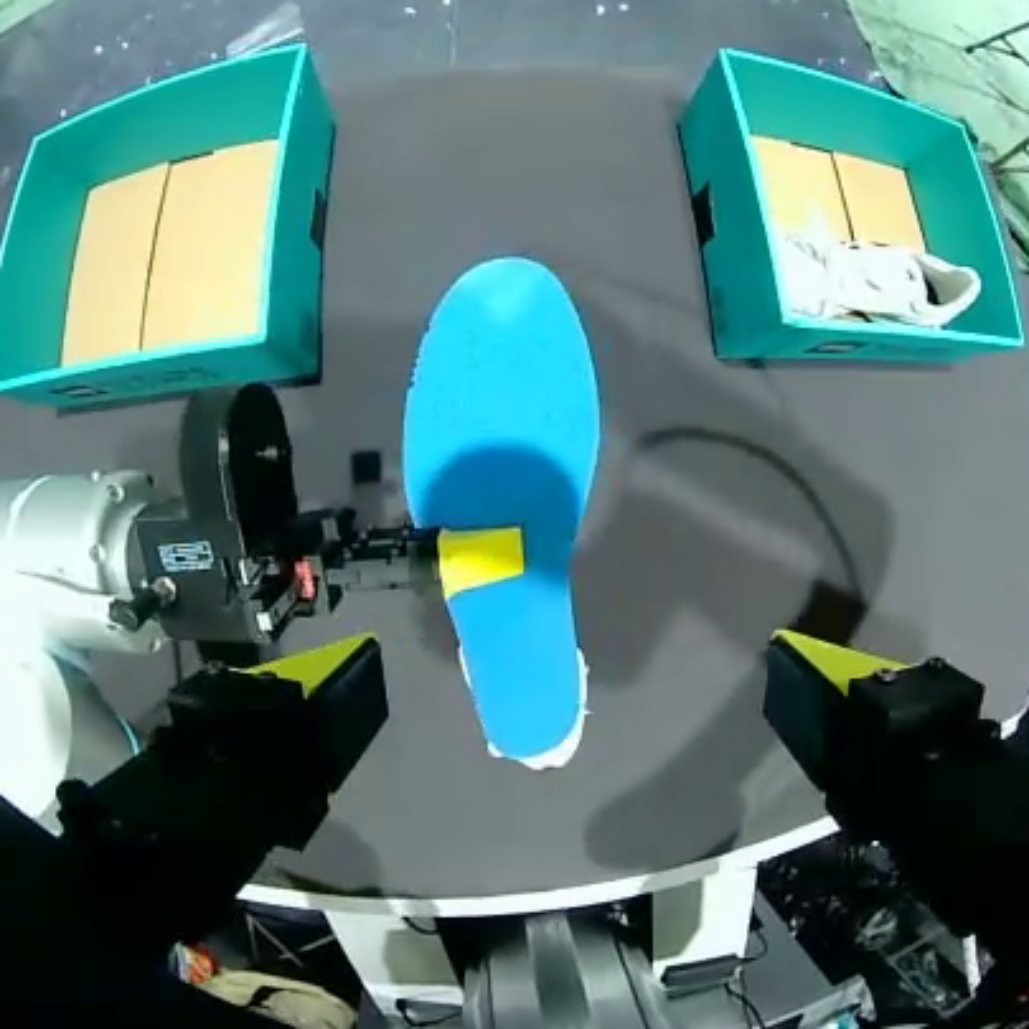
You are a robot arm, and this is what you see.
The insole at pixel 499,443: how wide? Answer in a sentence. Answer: For the insole at pixel 499,443, the width is 7.6 cm.
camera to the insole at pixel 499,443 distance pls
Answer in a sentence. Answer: The insole at pixel 499,443 lies at roughly 23.4 cm from the camera.
